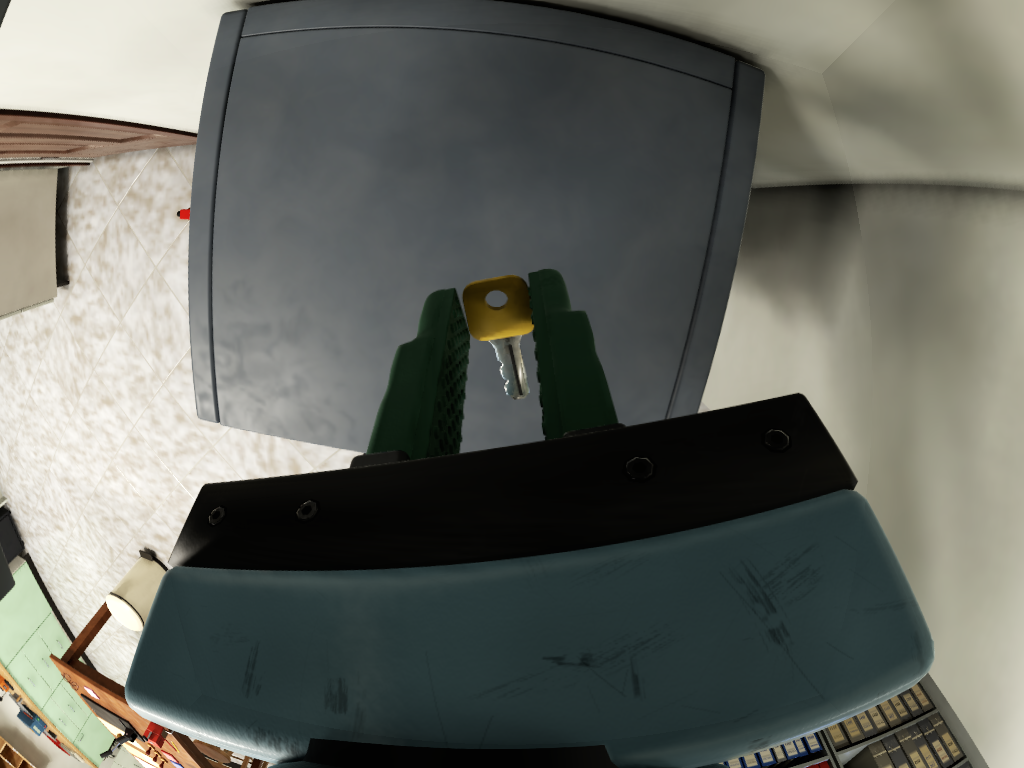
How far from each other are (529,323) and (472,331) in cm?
1.9

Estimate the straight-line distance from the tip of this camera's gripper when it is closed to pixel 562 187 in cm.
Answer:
19.9

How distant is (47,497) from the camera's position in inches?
67.67

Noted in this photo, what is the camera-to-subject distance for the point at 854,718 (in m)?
1.344

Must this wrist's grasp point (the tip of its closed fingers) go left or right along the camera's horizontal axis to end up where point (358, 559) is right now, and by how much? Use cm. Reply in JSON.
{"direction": "left", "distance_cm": 1.6}

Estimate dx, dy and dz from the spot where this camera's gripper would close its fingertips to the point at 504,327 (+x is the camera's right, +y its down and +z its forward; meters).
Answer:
(0.002, 0.007, 0.003)

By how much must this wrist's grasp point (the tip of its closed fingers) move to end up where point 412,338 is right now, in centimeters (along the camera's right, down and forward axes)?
(-7.2, -0.9, 19.6)

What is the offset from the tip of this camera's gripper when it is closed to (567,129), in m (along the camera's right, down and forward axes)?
(0.044, -0.156, 0.143)

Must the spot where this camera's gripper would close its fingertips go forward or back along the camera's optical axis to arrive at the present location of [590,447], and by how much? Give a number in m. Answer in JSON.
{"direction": "back", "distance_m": 0.086}

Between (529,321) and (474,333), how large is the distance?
19 mm

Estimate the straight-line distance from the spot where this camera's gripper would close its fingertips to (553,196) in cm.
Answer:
19.6

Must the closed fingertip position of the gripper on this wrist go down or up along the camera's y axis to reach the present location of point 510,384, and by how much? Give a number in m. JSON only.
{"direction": "down", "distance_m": 0.026}

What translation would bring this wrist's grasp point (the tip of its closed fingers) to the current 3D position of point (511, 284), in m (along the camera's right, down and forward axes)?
(0.004, -0.005, -0.007)

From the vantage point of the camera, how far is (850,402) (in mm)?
521

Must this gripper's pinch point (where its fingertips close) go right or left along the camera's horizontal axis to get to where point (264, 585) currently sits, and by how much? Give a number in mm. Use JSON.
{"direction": "left", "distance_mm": 31}

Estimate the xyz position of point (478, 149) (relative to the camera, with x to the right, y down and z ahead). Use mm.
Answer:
(-24, -167, 298)

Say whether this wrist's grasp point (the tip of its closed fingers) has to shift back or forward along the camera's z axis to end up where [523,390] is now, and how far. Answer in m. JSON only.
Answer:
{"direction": "forward", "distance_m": 0.020}

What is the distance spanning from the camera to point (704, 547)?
4.8cm

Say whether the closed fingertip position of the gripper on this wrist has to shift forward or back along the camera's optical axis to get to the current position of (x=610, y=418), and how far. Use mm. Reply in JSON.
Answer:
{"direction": "back", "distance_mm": 65}

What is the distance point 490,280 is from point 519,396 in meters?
0.049
